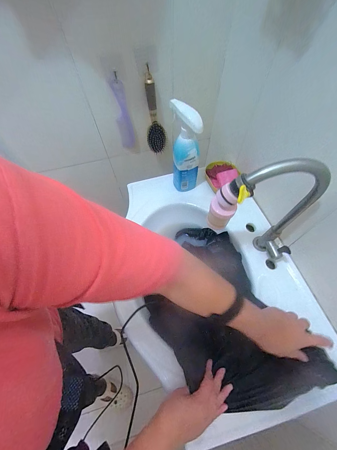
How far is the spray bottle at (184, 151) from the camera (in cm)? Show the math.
Opposite edges: (182, 101), (186, 191)
Real size across the line of sight ≈ 24.1 cm
Size in pixels = √((186 − 182)² + (191 − 101)²) = 90 px
Focal length ≈ 190 px
Depth = focal length × real size ÷ size in pixels = 190 × 24.1 ÷ 90 = 50.9 cm
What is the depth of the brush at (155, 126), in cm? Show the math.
Opposite edges: (148, 64), (152, 151)
Real size across the line of sight ≈ 27.3 cm
Size in pixels = √((152 − 148)² + (151 − 64)²) = 87 px
Depth = focal length × real size ÷ size in pixels = 190 × 27.3 ÷ 87 = 59.6 cm
